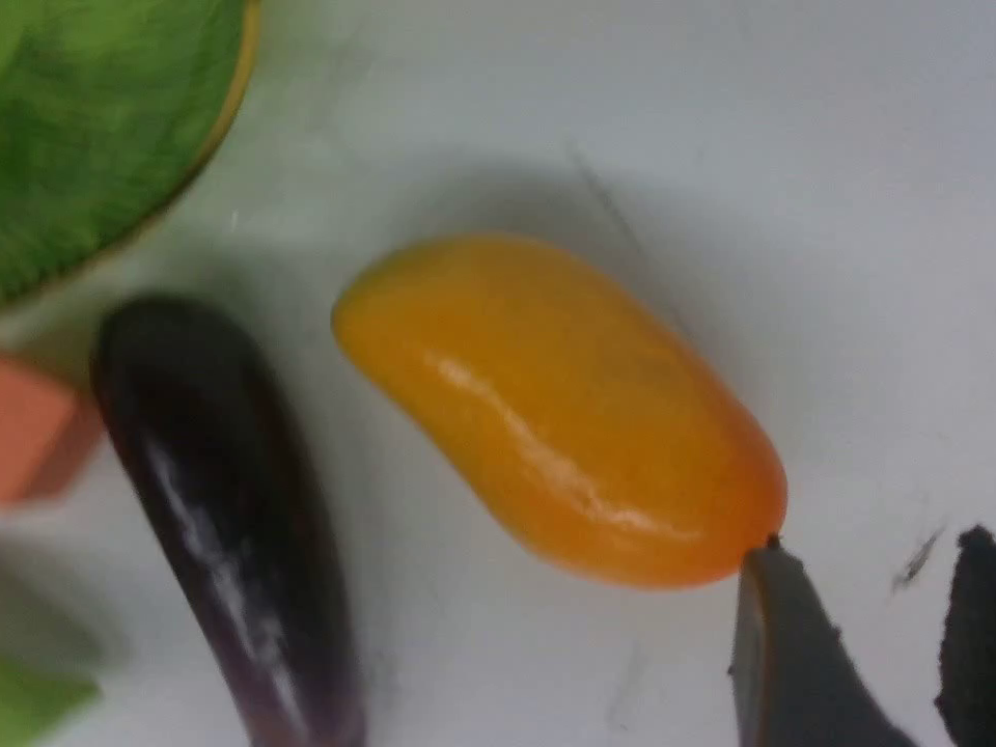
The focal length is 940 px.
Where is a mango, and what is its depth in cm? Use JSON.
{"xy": [560, 405], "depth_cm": 21.9}
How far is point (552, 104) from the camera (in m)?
0.28
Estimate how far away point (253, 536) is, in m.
0.23
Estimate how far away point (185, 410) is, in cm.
23.3
